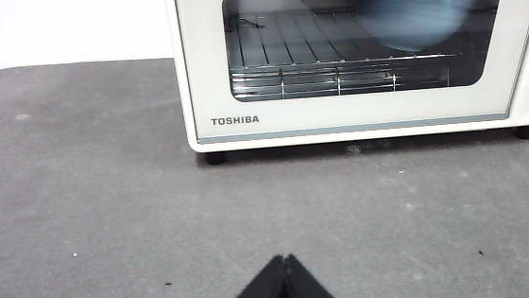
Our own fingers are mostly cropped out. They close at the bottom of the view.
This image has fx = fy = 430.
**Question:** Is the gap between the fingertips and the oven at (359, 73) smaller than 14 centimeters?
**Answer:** no

